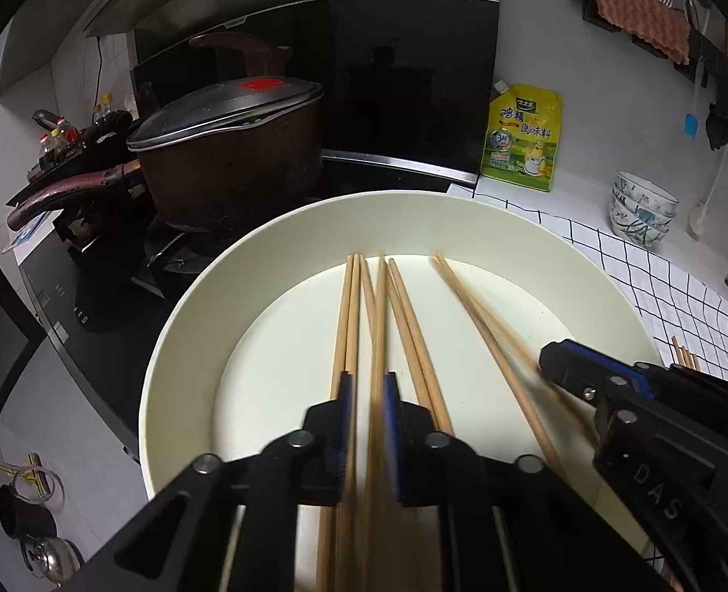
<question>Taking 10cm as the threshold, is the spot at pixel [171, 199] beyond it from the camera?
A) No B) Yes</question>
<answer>B</answer>
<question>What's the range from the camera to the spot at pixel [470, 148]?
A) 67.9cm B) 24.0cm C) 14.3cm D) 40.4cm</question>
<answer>D</answer>
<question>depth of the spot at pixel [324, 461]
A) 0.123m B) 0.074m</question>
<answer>B</answer>
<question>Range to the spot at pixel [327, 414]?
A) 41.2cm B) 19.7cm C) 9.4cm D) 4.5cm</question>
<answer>C</answer>
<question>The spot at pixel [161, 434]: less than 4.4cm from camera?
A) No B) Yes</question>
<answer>A</answer>
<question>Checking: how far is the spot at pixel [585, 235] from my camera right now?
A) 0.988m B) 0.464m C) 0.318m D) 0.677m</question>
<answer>C</answer>
